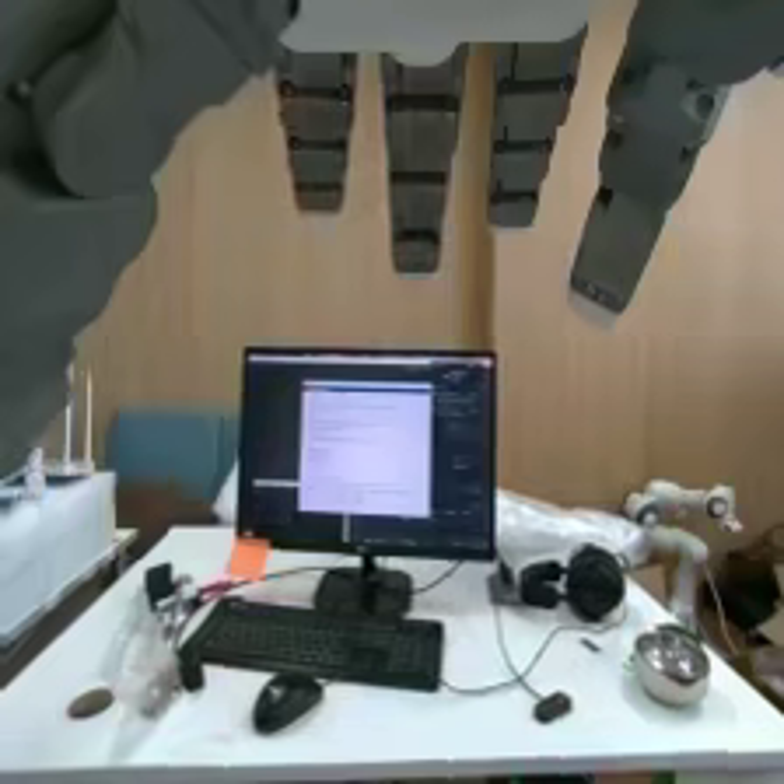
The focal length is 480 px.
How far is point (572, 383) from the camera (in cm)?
264.4
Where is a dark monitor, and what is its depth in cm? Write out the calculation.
Position in the image: (362, 453)
Opposite edges: (243, 479), (495, 479)
Size in pixels = 495 - 243 = 252 px
True size ~ 53.3 cm
Depth = focal length * true size / size in pixels = 480 * 53.3 / 252 = 101.5 cm
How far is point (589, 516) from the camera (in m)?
1.159
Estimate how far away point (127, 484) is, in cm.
248.6
